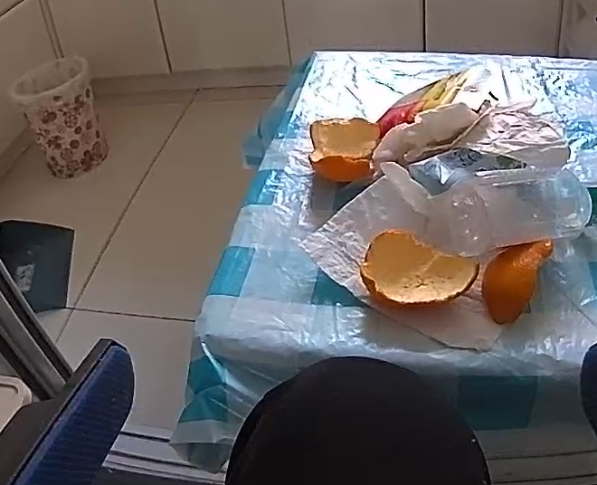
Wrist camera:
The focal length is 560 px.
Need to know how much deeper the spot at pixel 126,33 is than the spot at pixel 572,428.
44.5 inches

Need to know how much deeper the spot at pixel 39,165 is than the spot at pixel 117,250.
10.7 inches

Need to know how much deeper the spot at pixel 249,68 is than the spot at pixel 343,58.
31.5 inches

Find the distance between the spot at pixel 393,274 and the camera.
16.1 inches

